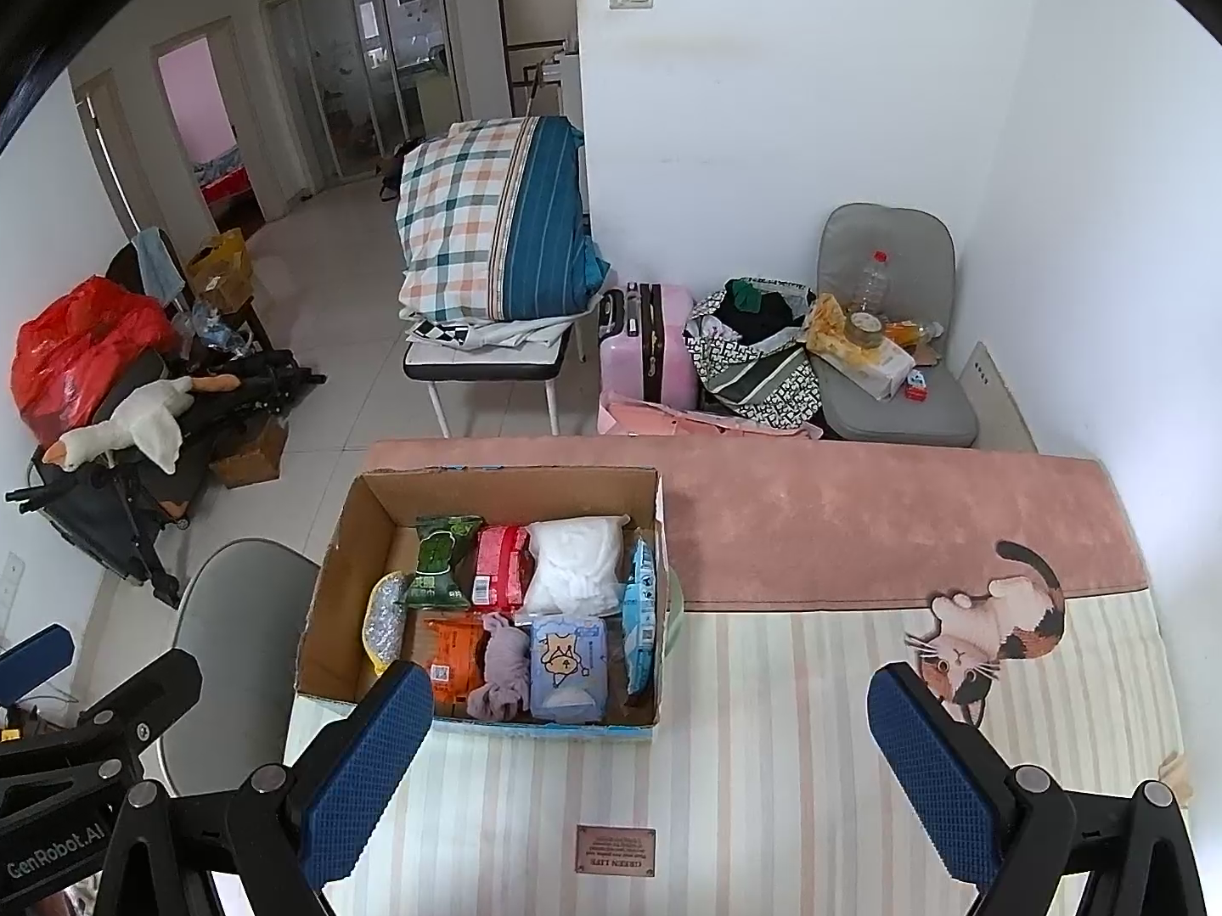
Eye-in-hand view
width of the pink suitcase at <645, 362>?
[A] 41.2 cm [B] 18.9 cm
[B]
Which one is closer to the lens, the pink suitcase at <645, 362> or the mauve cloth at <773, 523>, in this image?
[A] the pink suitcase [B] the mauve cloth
[B]
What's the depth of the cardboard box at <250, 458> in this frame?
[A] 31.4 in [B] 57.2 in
[B]
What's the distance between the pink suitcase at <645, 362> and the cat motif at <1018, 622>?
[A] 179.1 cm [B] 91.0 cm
[B]
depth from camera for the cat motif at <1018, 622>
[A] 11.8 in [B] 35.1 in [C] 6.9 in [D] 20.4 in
[D]
